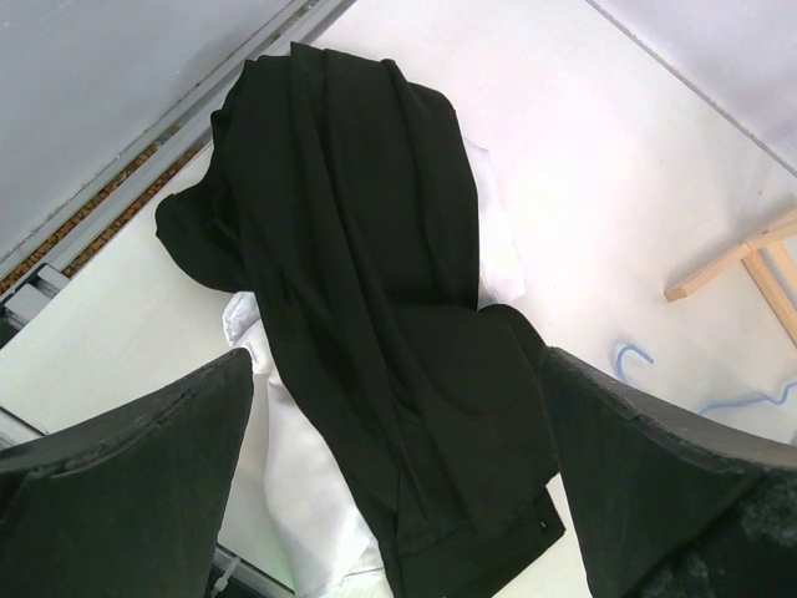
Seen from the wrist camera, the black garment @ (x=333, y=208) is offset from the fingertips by 43 mm left.
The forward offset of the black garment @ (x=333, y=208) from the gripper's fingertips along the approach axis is 172 mm.
